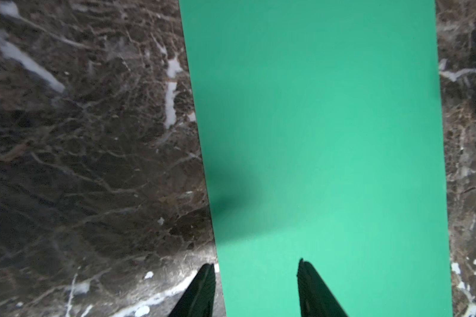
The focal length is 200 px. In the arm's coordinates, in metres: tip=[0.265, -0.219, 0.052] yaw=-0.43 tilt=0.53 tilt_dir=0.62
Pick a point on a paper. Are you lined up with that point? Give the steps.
Paper: pixel (328, 139)
Going straight down, the gripper lands at: (237, 237)
Gap right in the picture ≈ 0.068 m
Gap up in the picture ≈ 0.062 m
Picture right, in the arm's axes = (cos(yaw), sin(yaw)) = (cos(-0.43), sin(-0.43)) = (0.909, -0.417)
Picture up, in the arm's axes = (-sin(yaw), cos(yaw)) = (0.417, 0.909)
Move = gap right · picture right + gap up · picture up = 0.068 · (0.909, -0.417) + 0.062 · (0.417, 0.909) = (0.088, 0.028) m
Goal = tip + move = (0.265, -0.219) + (0.088, 0.028) = (0.353, -0.191) m
Length of the move = √(0.088² + 0.028²) = 0.092 m
Lined up (within 0.02 m)? 0.092 ≥ 0.02, so no
